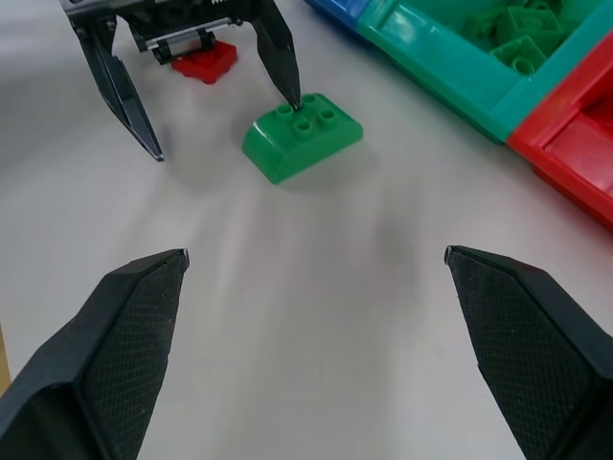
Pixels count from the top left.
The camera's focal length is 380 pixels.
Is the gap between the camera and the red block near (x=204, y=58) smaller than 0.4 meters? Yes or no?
Yes.

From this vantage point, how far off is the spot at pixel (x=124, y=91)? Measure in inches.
7.3 inches.

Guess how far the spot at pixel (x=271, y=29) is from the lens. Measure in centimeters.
20.6 centimeters.

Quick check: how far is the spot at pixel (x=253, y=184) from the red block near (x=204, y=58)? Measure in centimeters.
8.7 centimeters.

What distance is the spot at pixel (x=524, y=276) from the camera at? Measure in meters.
0.074 meters.

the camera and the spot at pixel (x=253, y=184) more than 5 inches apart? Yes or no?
Yes.

